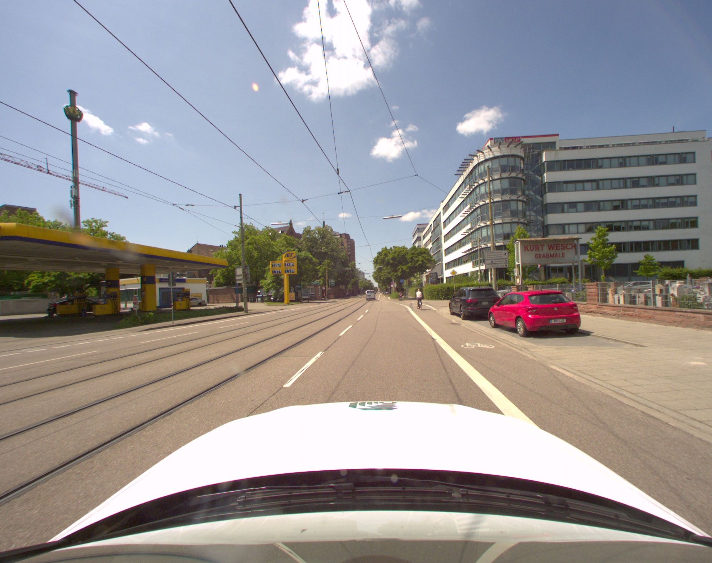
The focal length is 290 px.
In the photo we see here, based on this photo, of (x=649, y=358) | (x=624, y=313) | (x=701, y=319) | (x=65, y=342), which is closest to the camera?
(x=649, y=358)

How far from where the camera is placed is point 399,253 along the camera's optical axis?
153 feet

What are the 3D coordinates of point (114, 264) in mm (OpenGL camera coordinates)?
(-22774, 1540, -28951)

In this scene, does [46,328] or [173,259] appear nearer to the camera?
[46,328]

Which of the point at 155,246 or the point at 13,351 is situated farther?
the point at 155,246

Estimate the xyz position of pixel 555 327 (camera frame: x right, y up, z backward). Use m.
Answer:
(6.03, -1.37, -8.56)

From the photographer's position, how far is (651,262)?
34.9 meters

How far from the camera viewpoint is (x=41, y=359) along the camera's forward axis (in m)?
8.42

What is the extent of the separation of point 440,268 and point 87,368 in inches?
2673

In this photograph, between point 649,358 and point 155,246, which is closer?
point 649,358

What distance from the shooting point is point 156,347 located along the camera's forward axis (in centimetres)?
950

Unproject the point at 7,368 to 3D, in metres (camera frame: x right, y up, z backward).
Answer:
(-8.42, -2.08, -7.46)

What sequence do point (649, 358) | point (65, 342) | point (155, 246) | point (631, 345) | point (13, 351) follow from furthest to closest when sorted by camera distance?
1. point (155, 246)
2. point (65, 342)
3. point (13, 351)
4. point (631, 345)
5. point (649, 358)

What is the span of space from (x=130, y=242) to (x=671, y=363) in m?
28.1

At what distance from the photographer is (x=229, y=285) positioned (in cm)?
6930

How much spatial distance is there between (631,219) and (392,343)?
2025 inches

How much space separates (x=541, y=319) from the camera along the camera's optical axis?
857 centimetres

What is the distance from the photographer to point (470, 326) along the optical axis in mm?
12380

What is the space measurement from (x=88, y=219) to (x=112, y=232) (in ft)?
13.2

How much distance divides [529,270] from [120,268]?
157 feet

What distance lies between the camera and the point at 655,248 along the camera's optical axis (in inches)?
1596

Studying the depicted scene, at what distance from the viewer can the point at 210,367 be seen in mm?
6504

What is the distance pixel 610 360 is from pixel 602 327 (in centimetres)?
452
